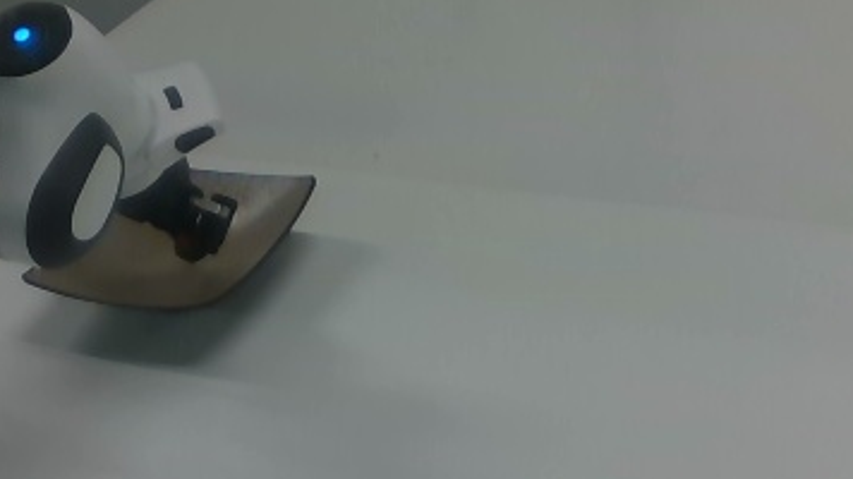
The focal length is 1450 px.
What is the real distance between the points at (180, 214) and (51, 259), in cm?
21.8
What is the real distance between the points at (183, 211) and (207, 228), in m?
0.051
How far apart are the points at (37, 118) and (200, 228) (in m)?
0.286
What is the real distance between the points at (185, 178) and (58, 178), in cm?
20.3
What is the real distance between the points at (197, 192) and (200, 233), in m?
0.060
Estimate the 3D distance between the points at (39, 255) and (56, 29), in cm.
15.5
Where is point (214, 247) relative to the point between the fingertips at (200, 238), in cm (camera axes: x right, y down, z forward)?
1.4, 0.9, -1.8
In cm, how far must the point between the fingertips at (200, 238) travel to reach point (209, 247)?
2.9
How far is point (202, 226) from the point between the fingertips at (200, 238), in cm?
5.5
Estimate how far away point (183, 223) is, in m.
1.231
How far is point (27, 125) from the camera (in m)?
0.987
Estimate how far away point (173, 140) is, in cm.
111.0
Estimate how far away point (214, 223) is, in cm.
120.5
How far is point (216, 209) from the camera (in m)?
1.206
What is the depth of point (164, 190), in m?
1.161
